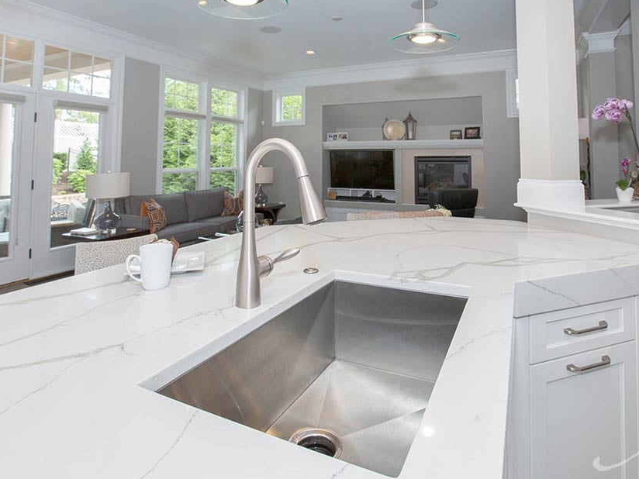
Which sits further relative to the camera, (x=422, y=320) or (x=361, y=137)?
(x=361, y=137)

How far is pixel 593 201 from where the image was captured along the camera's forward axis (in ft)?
8.86

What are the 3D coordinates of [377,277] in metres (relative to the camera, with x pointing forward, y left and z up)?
(1.22, -0.17, -0.11)

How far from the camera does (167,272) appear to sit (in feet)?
3.68

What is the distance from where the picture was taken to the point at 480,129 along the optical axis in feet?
21.6

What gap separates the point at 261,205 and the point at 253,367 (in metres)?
6.08

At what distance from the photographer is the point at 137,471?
0.43m

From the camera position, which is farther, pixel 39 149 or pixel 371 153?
pixel 371 153

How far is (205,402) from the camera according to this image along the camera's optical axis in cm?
76

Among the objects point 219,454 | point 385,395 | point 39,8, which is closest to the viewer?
point 219,454

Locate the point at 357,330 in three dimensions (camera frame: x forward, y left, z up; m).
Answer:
(1.25, -0.11, -0.28)

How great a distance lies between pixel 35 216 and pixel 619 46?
22.0 feet

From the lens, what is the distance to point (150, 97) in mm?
5643

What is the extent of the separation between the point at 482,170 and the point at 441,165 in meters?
0.65

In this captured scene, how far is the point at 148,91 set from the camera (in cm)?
561

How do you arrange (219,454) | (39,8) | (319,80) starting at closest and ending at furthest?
(219,454)
(39,8)
(319,80)

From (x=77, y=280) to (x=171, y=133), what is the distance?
5.41m

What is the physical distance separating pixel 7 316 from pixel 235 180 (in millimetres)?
6608

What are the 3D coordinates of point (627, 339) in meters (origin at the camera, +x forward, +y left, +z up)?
(1.27, -0.96, -0.31)

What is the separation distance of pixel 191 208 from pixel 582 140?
5.35 m

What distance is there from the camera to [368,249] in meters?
1.59

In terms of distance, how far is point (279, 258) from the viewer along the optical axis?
104 centimetres

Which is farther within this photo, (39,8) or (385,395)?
(39,8)
